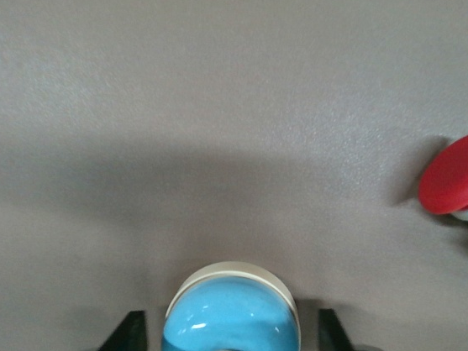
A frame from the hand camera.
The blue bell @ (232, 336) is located 1.6 inches from the end effector's fingertips.
